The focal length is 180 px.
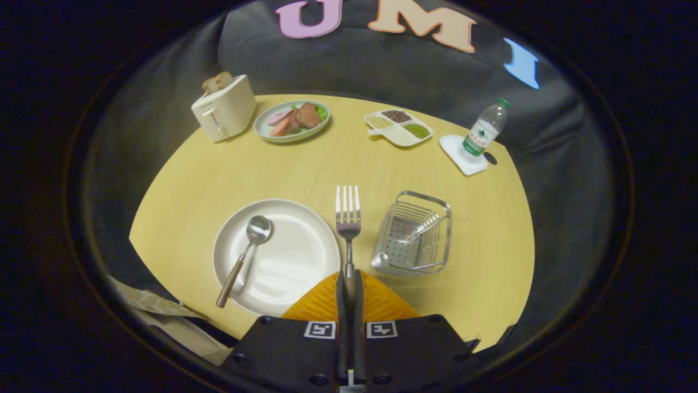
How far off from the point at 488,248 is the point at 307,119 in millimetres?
553

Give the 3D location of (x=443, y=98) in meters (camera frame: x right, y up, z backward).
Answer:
(0.316, 0.417, -0.455)

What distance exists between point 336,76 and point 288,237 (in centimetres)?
64.3

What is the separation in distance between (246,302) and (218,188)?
0.286 meters

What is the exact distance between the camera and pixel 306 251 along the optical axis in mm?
262

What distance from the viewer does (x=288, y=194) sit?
32.9cm

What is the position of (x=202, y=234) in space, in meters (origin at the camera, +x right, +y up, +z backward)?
(-0.306, -0.074, -0.265)

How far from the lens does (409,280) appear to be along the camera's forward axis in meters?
0.255

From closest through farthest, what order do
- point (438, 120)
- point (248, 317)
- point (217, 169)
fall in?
point (248, 317), point (217, 169), point (438, 120)

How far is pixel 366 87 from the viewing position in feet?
1.708

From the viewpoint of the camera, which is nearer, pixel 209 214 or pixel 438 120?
pixel 209 214

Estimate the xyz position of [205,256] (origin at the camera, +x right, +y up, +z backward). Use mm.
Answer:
(-284, -117, -243)

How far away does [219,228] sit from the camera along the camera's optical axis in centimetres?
27.7

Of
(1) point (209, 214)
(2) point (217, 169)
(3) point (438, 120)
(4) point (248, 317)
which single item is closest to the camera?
(4) point (248, 317)

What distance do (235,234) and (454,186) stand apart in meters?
0.453

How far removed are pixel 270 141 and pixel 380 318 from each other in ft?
1.456

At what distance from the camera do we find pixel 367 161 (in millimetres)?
377

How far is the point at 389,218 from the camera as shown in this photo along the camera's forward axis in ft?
0.771

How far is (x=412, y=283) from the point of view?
0.252 m

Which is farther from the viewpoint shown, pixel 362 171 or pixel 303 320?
pixel 362 171

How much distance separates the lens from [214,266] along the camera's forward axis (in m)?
0.206

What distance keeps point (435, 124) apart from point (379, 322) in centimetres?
59.9

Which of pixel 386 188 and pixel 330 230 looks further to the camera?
pixel 386 188
